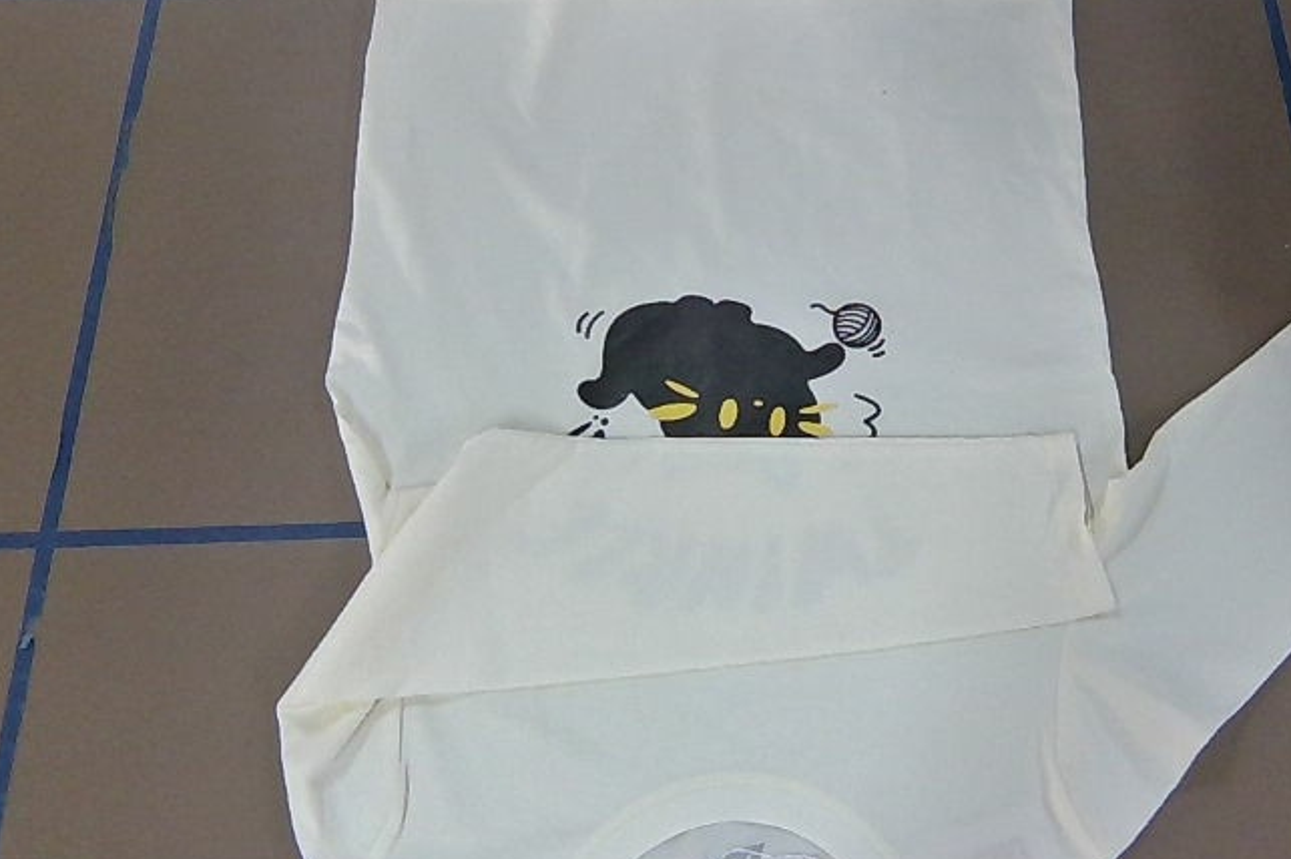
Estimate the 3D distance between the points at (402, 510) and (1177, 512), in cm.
46.1
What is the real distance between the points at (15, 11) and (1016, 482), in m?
0.761
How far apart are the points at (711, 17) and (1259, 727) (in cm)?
58.5
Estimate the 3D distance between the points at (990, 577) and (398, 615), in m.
0.341
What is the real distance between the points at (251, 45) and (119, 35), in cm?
9.1
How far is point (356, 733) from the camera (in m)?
0.767
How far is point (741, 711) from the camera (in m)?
0.782
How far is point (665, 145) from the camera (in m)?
0.936
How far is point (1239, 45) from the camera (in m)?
0.999
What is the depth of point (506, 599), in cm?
80.4
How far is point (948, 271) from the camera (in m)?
0.905
